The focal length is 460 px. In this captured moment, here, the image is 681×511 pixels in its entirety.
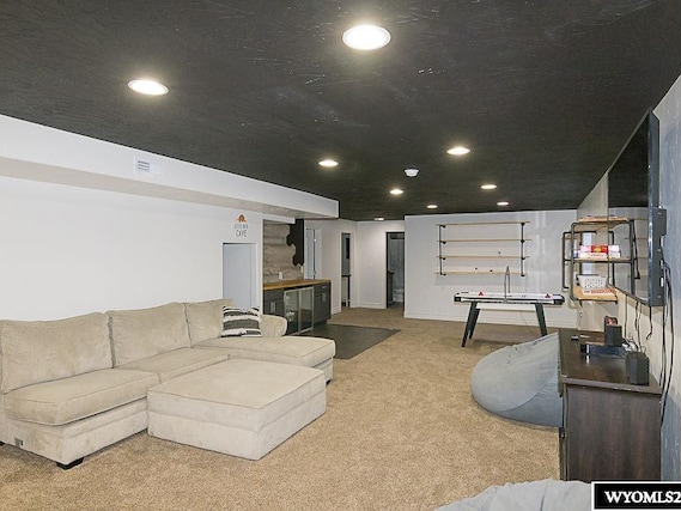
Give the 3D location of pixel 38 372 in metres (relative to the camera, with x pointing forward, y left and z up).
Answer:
(3.18, 2.09, -0.81)

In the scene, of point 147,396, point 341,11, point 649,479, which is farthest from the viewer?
point 147,396

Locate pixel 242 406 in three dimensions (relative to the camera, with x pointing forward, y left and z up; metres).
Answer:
(3.05, 0.65, -1.01)

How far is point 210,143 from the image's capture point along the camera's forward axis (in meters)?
3.30

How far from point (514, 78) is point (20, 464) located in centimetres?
366

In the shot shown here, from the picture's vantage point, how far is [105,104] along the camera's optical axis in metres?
2.48

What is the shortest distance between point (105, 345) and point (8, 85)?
85.8 inches

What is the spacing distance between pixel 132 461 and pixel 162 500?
627 millimetres

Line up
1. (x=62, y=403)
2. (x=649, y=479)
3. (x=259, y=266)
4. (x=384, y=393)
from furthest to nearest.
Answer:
(x=259, y=266) → (x=384, y=393) → (x=62, y=403) → (x=649, y=479)

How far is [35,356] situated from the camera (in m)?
3.19

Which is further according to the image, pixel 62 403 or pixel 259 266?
pixel 259 266

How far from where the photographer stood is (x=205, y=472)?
2.84 meters

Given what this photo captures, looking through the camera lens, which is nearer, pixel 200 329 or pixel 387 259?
pixel 200 329

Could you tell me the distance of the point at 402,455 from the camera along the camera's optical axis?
3087mm

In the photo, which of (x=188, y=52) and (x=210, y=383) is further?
(x=210, y=383)

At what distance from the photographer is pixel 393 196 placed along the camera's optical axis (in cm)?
631

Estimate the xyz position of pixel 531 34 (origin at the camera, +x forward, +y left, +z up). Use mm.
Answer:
(1644, -690, 798)

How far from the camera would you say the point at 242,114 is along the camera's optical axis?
103 inches

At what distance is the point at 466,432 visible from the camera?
3488 millimetres

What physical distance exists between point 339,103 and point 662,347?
7.08 ft

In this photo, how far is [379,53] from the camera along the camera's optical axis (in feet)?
5.98

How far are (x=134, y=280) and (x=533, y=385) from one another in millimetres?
3646

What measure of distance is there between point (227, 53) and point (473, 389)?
3.43 meters
